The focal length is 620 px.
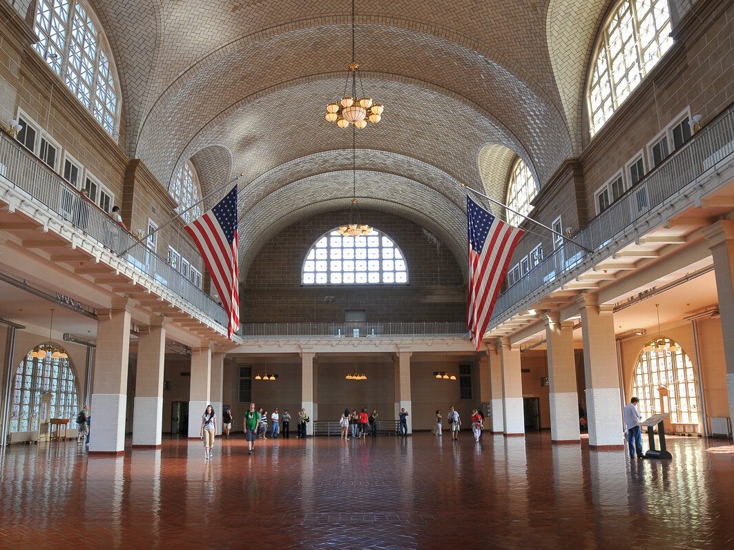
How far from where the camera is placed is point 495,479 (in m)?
11.1

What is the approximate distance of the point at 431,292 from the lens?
4070 cm

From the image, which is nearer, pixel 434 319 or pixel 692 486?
pixel 692 486

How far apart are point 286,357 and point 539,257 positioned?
1901 cm

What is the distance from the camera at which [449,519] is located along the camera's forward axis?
7.03 meters

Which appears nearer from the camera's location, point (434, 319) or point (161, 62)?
point (161, 62)

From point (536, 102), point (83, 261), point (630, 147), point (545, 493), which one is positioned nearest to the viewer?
point (545, 493)

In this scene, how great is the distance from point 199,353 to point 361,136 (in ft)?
43.6

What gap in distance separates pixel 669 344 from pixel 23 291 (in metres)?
25.1

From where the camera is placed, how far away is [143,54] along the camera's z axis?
1952 centimetres

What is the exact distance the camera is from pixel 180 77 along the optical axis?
67.5ft

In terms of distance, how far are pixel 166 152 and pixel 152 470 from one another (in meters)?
13.1

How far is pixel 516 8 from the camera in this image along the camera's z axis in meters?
19.1

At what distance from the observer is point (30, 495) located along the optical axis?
922cm

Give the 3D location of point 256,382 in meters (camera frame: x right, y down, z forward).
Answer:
(-7.20, 7.02, 40.41)

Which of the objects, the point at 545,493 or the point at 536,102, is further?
the point at 536,102

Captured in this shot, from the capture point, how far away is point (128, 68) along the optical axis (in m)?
19.8

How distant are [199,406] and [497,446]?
14.3m

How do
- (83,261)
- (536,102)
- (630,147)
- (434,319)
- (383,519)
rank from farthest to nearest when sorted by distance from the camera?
(434,319) → (536,102) → (630,147) → (83,261) → (383,519)

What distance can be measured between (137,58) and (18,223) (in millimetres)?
9945

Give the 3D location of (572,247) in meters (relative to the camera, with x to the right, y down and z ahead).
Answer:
(6.07, -0.82, 18.60)

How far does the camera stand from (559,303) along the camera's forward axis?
21.2 metres

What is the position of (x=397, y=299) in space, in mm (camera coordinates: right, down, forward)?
(1975, 1623, 40681)
